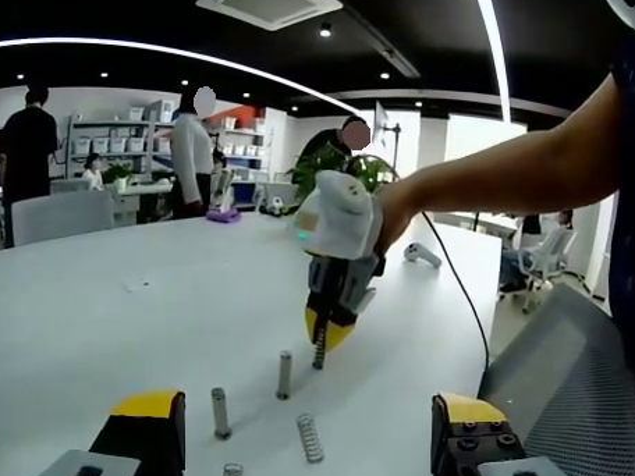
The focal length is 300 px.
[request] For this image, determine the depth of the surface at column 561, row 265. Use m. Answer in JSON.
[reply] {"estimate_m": 2.350}
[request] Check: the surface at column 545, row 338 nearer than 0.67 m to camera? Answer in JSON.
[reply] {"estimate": true}
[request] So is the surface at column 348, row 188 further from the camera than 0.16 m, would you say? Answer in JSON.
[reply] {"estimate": true}
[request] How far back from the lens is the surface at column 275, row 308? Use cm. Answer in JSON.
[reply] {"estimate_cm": 51.0}
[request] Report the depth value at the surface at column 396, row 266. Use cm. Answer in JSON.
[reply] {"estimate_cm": 83.7}
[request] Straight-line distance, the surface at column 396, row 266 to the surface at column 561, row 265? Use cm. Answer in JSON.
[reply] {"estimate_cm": 284.3}
